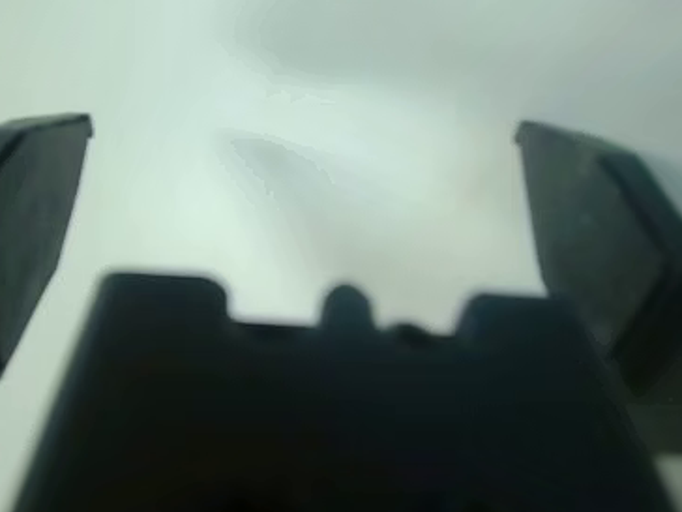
### Would you say point (177,83) lies more than 0.2 meters from where the camera is? (yes/no)
no

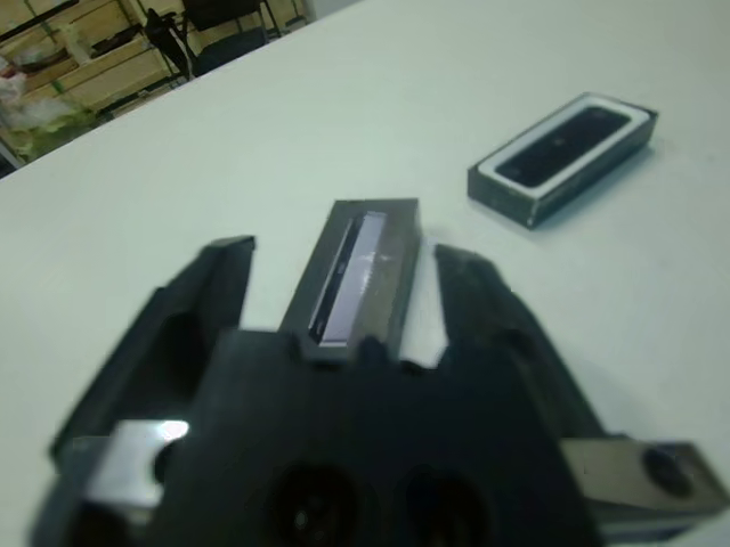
### Would you say point (471,182) lies more than 0.12 meters from where the camera is? (yes/no)
yes

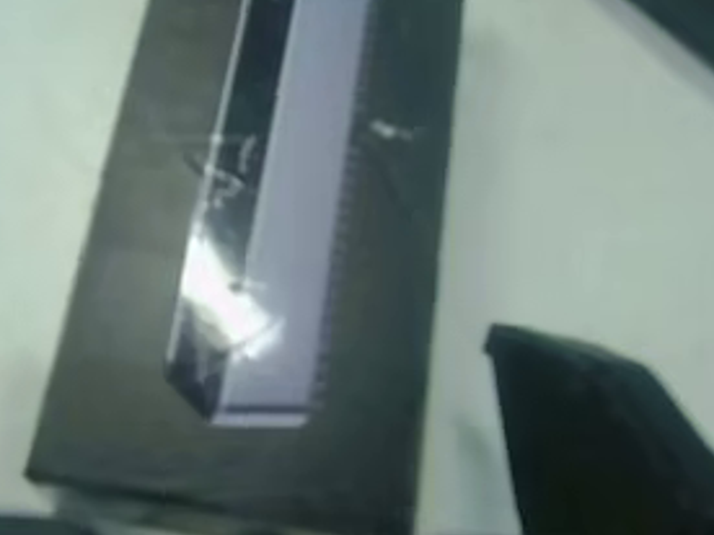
### Would you say point (303,339) lies more than 0.2 meters from where the camera is? (yes/no)
no

